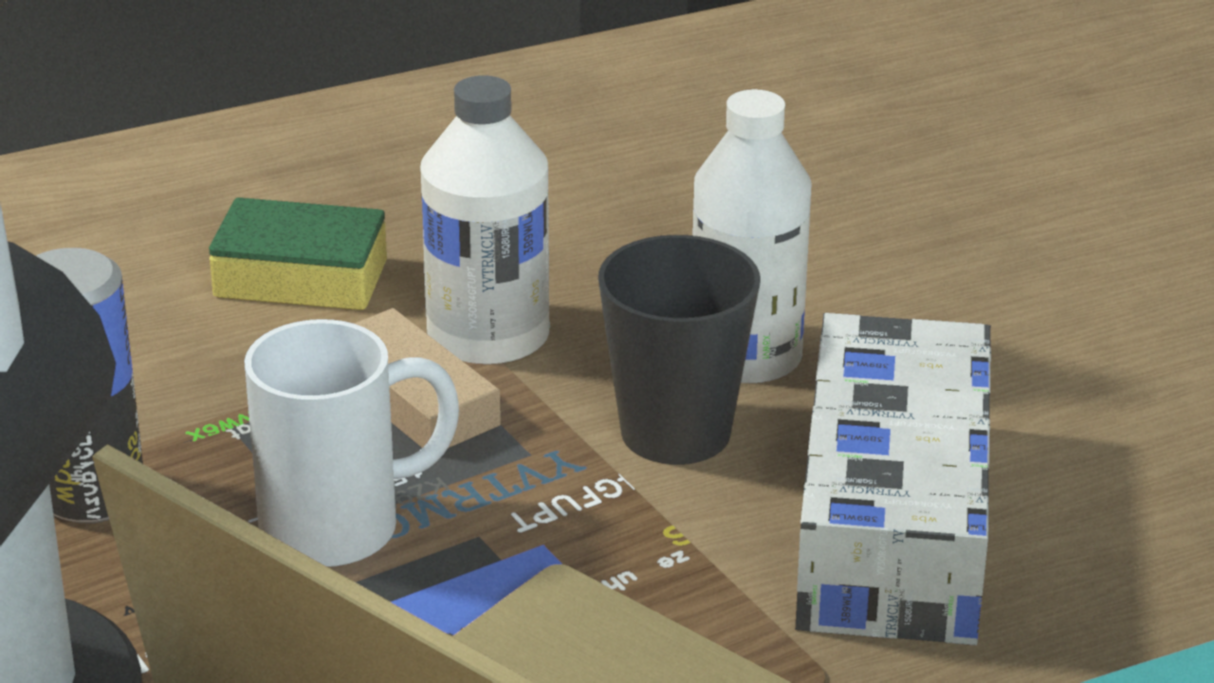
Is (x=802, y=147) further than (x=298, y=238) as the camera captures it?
Yes

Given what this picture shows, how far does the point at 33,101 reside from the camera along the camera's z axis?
3.500 m

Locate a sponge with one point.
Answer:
(298, 253)

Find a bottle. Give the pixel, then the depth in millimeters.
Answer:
[761,224], 1411 millimeters

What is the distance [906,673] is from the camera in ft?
4.157

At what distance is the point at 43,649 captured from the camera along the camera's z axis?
1.165 meters

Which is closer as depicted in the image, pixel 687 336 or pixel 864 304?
pixel 687 336

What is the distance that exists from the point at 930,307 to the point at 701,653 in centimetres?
34.6

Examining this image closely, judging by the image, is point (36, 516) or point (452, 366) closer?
point (36, 516)

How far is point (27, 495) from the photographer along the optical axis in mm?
1098

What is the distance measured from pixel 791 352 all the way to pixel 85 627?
0.428 m

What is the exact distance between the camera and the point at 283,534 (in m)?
1.325

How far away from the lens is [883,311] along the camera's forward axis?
1.525 m

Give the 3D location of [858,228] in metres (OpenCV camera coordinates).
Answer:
(0.148, -0.067, 1.600)

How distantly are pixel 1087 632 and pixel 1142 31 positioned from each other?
0.636 metres

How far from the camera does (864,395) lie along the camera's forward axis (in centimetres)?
134.3

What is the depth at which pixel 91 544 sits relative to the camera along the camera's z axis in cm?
134.2

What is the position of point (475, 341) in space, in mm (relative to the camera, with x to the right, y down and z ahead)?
(-71, 0, 1469)

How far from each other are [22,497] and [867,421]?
0.430 meters
